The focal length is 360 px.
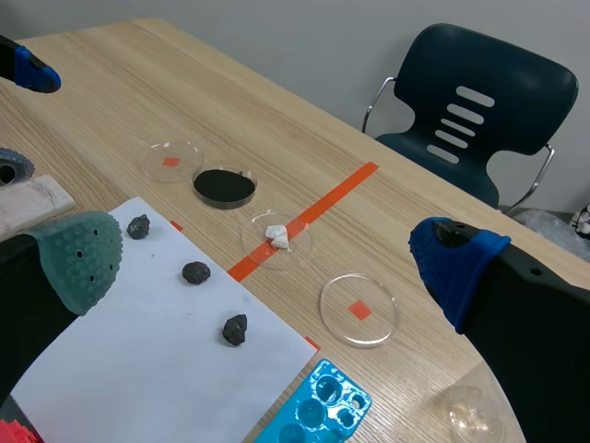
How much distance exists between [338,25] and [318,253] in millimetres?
907

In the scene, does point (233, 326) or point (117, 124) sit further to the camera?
point (117, 124)

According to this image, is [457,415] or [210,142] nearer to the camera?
[457,415]

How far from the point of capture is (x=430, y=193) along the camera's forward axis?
1.881 feet

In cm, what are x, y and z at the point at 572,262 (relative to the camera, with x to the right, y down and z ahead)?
(39.5, 6.3, 51.9)

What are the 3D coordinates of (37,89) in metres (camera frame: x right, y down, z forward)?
(-0.196, -0.096, 0.264)

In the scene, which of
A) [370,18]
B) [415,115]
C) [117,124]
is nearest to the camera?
[117,124]

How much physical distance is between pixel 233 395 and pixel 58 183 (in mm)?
349

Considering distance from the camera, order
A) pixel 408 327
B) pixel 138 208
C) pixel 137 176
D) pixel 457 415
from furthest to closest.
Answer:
pixel 137 176 > pixel 138 208 > pixel 408 327 > pixel 457 415

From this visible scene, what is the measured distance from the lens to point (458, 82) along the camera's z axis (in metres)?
1.007

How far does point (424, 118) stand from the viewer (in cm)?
114.1

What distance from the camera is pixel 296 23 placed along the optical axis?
110.5 centimetres

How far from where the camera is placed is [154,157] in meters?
0.520

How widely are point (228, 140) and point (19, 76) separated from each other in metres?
0.332

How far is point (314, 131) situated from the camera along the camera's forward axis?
0.634 m

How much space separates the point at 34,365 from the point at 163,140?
34.3 cm

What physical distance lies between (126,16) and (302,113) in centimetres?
85.7

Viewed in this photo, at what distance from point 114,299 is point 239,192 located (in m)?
0.204

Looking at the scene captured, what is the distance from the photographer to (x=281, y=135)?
0.611m

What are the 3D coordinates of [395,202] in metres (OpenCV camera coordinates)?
(0.143, -0.025, 0.543)

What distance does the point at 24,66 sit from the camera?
25.2 cm

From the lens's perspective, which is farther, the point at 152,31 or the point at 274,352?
the point at 152,31

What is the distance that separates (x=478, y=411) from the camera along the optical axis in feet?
0.972
